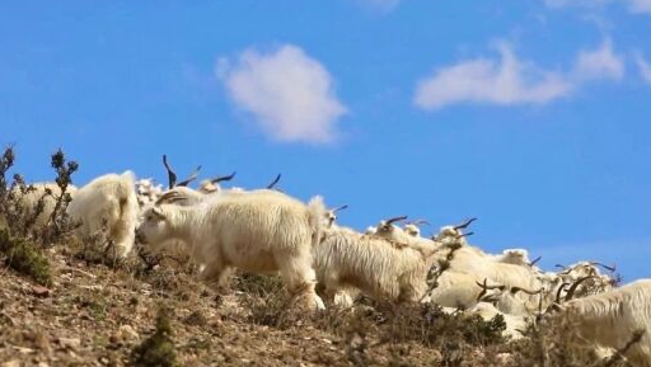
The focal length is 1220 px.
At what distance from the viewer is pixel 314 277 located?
1597 centimetres

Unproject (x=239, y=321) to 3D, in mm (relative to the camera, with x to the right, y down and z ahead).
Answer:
(-860, 1390, 12281)

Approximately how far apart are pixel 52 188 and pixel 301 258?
5468mm

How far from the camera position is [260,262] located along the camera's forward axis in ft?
52.7

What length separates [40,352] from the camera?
918 cm

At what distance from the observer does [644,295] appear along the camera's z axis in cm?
1284

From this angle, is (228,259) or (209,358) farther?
(228,259)

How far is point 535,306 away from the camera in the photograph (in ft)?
67.3

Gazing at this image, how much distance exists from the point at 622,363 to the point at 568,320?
21.9 inches

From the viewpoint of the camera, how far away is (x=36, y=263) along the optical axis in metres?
11.4

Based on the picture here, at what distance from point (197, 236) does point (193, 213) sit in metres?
0.47

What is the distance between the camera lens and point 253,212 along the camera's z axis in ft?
52.6

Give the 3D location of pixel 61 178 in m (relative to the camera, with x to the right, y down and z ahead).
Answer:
(-3.04, -0.06, 14.14)

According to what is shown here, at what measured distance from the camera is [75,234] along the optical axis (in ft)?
53.2

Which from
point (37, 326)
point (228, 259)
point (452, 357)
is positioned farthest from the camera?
point (228, 259)

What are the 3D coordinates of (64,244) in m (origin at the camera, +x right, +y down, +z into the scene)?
(-2.97, 0.69, 13.94)

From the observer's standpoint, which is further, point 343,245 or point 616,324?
point 343,245

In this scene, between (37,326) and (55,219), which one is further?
(55,219)

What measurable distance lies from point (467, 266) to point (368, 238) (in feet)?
17.8

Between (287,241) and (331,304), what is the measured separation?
1.29m

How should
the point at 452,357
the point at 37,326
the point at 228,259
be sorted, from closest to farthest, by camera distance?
the point at 37,326, the point at 452,357, the point at 228,259

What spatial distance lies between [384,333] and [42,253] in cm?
360

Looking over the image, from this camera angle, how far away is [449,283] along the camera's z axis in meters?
19.7
